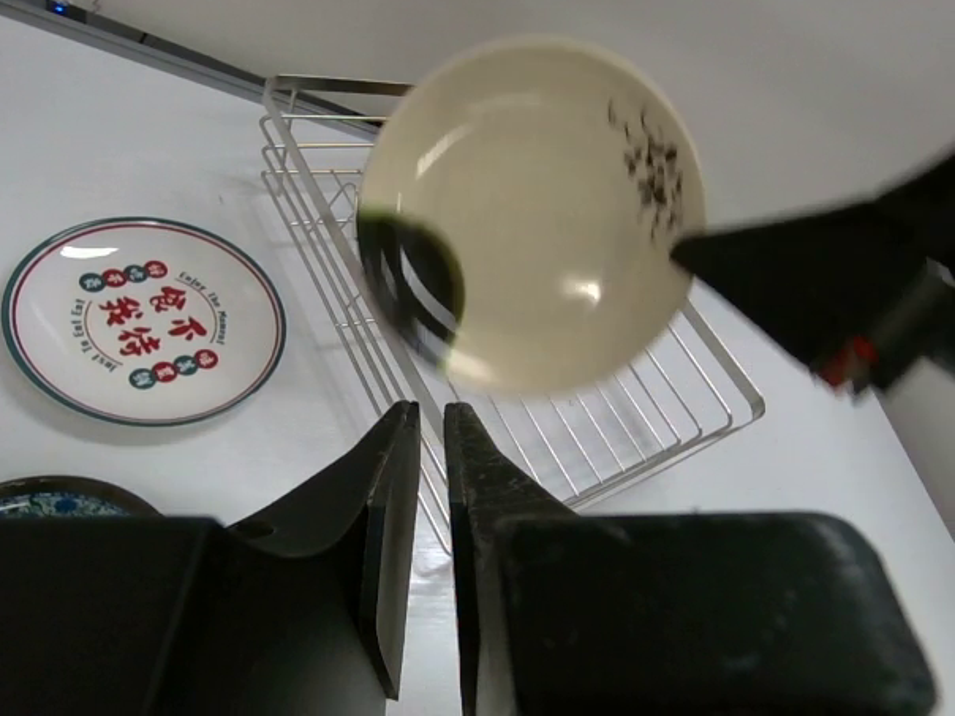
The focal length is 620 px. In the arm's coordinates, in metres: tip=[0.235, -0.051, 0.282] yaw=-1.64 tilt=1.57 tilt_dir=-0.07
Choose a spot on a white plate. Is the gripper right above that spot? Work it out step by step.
White plate: pixel (144, 321)
Spot straight below the gripper: (241, 656)
Gap right in the picture ≈ -0.110 m
Gap up in the picture ≈ 0.205 m
Picture right, in the arm's axes = (cos(yaw), sin(yaw)) = (cos(-1.64), sin(-1.64)) = (-0.069, -0.998)
Picture up, in the arm's axes = (-sin(yaw), cos(yaw)) = (0.998, -0.069)
Move = gap right * picture right + gap up * picture up = -0.110 * (-0.069, -0.998) + 0.205 * (0.998, -0.069) = (0.212, 0.096) m
Target = tip + move = (0.235, -0.051) + (0.212, 0.096) = (0.447, 0.045) m
Distance to move = sqrt(0.212^2 + 0.096^2) = 0.233 m
Lined up (within 0.02 m)? 0.233 >= 0.02, so no
